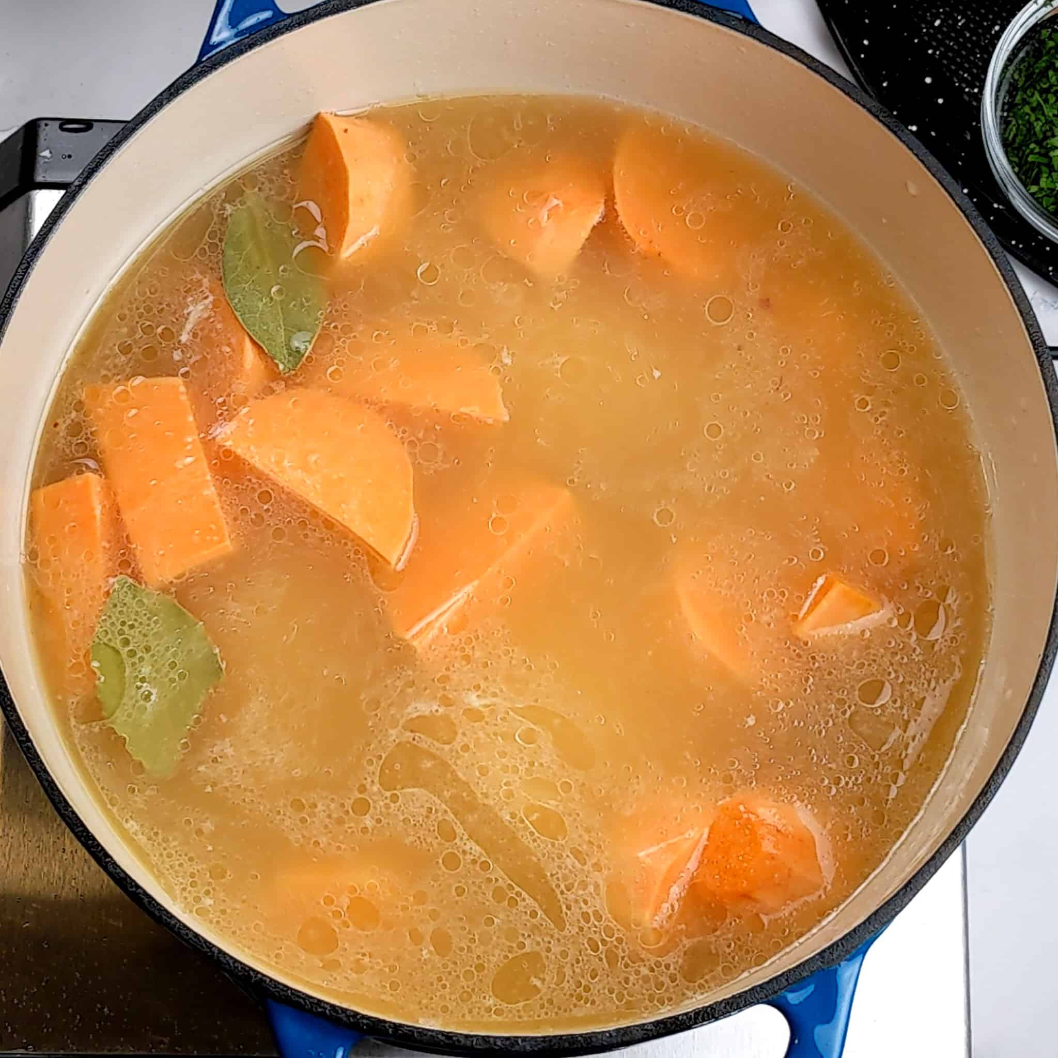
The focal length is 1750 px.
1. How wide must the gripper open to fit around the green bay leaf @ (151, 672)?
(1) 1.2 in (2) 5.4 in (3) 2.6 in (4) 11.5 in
1
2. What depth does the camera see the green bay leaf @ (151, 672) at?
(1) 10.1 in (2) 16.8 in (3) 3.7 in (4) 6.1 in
2
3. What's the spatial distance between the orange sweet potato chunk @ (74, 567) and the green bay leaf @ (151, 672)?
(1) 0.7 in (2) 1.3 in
2
